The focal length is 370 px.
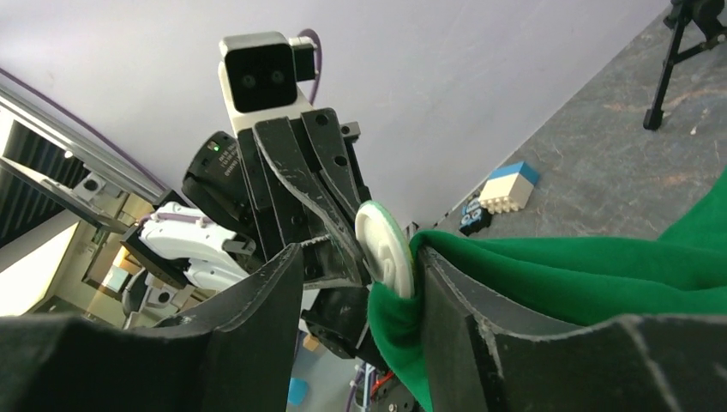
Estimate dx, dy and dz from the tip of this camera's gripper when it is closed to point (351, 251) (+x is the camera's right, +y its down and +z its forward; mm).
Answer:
(-3, 2, 8)

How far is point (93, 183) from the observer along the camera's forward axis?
75.2 centimetres

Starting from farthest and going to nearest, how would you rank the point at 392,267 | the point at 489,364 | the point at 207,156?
the point at 207,156 > the point at 392,267 > the point at 489,364

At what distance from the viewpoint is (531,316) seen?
0.249ft

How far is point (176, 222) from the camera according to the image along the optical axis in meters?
0.450

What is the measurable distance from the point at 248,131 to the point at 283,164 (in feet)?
0.125

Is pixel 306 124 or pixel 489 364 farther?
pixel 306 124

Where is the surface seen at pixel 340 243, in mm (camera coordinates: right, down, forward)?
(-9, 16, 164)

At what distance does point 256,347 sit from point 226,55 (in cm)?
18.3

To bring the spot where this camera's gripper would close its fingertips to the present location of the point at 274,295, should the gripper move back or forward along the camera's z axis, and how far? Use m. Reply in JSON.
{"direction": "back", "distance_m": 0.049}

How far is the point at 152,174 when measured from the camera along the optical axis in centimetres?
77.0

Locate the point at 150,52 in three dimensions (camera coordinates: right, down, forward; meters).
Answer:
(-0.371, -0.271, 0.646)

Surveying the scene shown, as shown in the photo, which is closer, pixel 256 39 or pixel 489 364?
pixel 489 364

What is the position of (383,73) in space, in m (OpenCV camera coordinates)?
(0.038, -0.230, 0.635)

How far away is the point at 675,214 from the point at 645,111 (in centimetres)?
16.1

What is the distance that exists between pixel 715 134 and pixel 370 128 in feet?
1.551

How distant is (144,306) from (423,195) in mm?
578

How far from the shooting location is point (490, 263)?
133 mm

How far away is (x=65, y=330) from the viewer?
0.115 feet

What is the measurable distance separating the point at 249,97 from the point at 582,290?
0.678ft

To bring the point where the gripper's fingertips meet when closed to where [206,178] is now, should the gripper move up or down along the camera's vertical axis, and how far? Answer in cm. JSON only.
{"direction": "up", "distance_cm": 3.9}

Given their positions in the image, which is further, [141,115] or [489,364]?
[141,115]

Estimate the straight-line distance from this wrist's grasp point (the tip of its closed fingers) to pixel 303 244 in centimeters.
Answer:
6.6

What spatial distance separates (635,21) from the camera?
0.556 metres

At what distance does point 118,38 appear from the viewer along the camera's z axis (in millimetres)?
637

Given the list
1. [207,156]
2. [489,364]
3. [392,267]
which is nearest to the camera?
[489,364]

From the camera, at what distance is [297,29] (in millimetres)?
611
